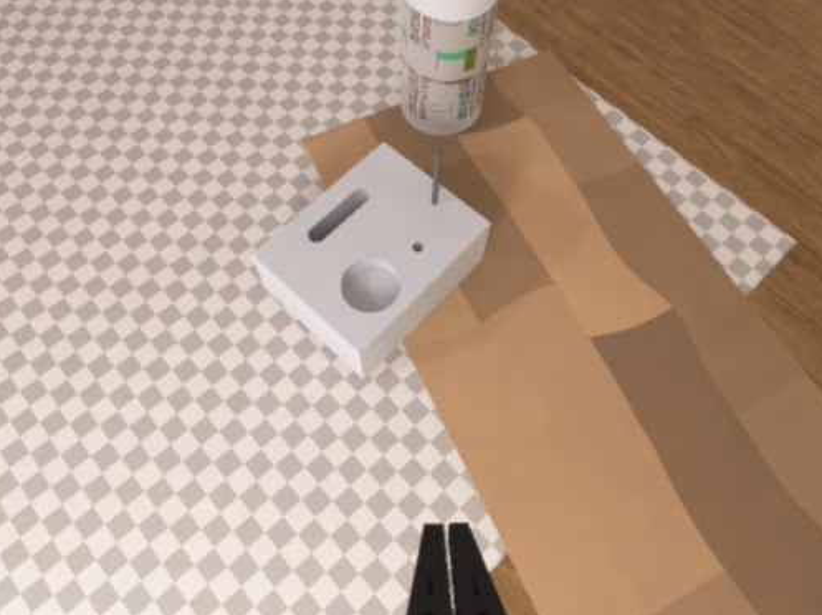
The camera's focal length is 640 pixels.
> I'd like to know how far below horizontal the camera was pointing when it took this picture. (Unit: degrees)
67
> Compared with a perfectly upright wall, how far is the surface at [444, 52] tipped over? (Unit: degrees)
0
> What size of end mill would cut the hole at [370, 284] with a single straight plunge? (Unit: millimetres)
37
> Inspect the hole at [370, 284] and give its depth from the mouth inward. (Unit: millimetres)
11
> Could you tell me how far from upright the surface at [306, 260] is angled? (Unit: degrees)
90
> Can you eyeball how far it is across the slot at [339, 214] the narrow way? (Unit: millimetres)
12
